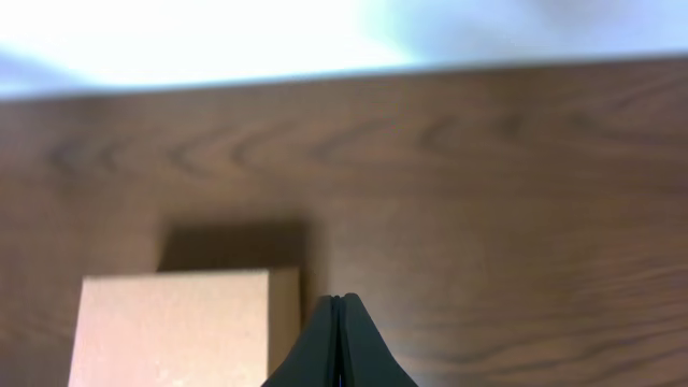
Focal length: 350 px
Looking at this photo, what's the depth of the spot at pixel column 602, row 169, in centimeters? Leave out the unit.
37.7
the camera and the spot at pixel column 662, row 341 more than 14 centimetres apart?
yep
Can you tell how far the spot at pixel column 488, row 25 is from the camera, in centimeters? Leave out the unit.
35.0
